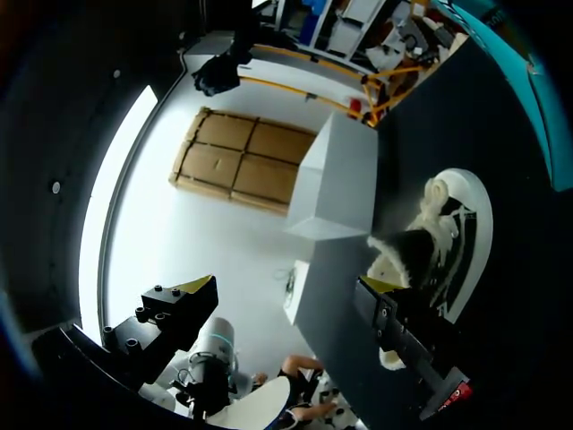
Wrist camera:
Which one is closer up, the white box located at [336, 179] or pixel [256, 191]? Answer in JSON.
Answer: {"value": "white box located at [336, 179]"}
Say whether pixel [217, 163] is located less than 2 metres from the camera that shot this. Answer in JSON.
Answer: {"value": true}
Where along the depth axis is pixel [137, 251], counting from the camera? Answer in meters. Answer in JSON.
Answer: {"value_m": 1.33}
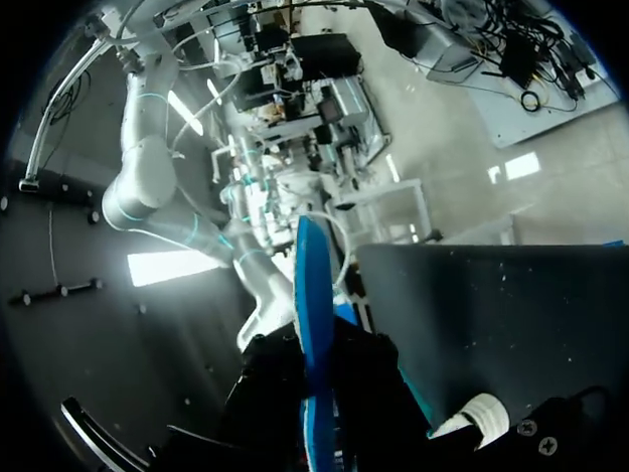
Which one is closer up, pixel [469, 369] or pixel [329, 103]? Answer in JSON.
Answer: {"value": "pixel [469, 369]"}
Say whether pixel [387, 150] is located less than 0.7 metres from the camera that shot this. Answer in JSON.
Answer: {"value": false}
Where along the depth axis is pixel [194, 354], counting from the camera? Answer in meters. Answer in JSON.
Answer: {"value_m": 2.70}
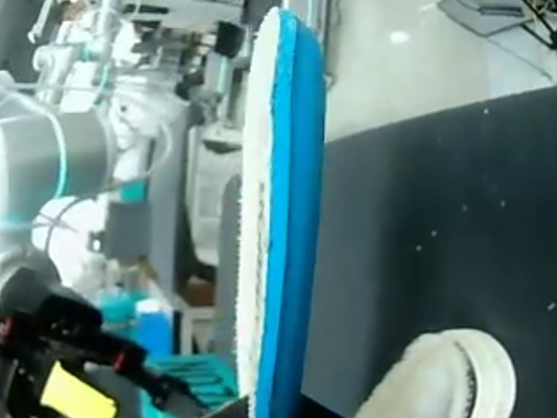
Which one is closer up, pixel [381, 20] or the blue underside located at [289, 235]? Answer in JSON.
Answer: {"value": "blue underside located at [289, 235]"}
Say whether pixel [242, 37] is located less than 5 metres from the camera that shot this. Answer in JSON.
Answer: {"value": true}
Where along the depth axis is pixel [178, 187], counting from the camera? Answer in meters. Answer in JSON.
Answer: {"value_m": 1.31}
